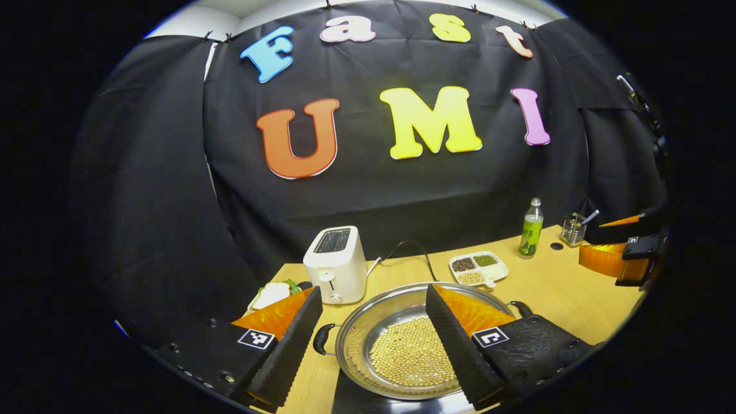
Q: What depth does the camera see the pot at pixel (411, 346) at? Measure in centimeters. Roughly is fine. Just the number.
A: 26
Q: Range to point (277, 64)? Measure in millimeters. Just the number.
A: 552
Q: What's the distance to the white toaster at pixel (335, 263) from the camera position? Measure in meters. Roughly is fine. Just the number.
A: 0.42
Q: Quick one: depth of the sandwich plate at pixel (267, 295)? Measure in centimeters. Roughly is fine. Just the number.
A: 46
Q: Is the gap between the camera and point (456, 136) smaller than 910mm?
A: Yep
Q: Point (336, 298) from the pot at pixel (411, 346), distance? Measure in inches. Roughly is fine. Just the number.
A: 9
